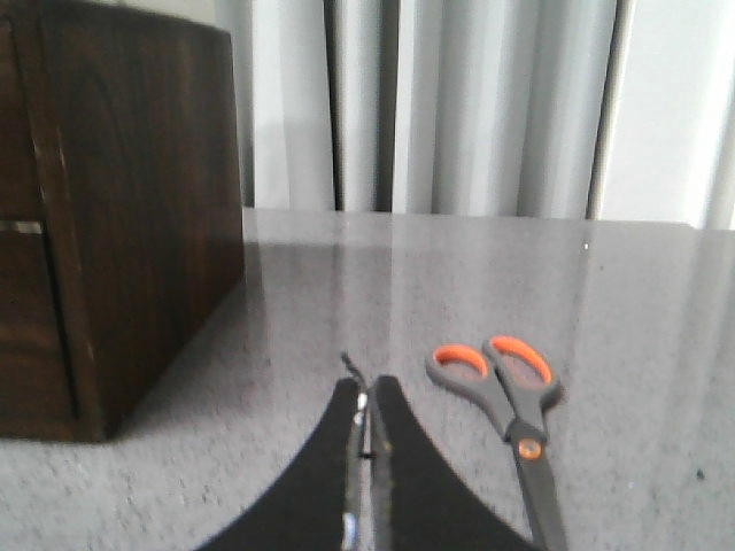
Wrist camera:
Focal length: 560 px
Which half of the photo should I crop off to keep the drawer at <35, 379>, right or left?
right
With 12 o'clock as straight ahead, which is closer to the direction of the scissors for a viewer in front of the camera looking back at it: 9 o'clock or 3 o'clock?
9 o'clock
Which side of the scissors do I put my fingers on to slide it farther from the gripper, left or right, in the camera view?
left
